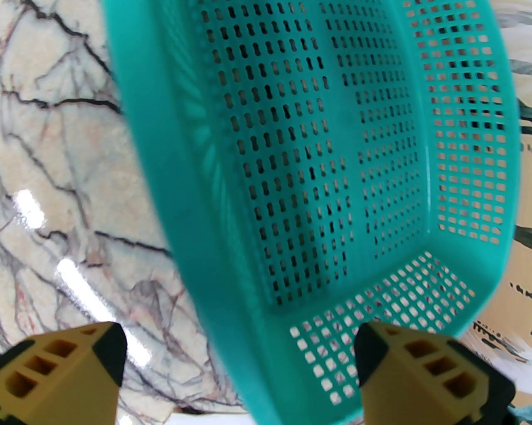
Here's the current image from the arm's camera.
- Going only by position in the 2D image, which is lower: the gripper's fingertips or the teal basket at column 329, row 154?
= the gripper's fingertips
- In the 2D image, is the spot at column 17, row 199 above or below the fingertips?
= above
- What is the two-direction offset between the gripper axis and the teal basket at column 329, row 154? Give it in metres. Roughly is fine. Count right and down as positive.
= (0.07, -0.03)
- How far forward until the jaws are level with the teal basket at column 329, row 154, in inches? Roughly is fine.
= 5
